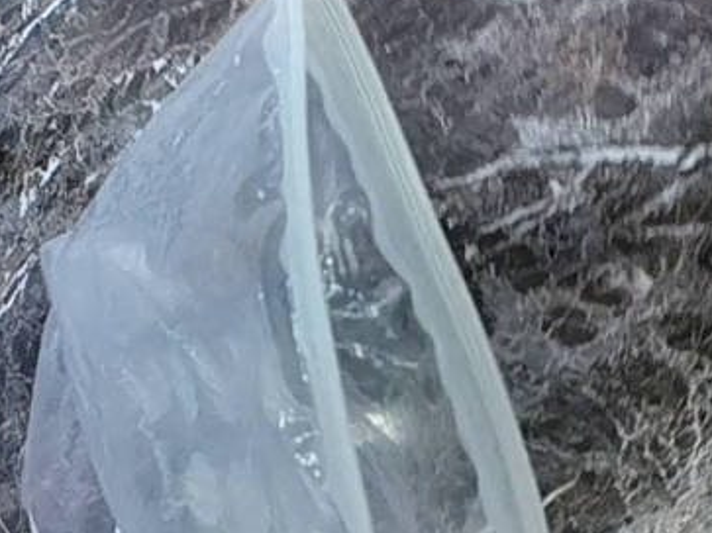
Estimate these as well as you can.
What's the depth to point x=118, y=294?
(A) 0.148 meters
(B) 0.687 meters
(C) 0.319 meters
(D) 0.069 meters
(C)

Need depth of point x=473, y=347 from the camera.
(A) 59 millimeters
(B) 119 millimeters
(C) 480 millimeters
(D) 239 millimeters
(D)

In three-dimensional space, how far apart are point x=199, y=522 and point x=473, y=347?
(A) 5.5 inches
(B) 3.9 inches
(A)

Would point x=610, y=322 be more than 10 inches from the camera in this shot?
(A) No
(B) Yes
(A)

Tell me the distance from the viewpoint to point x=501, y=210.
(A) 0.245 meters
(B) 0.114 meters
(A)

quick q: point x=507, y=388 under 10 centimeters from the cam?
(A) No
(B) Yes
(A)

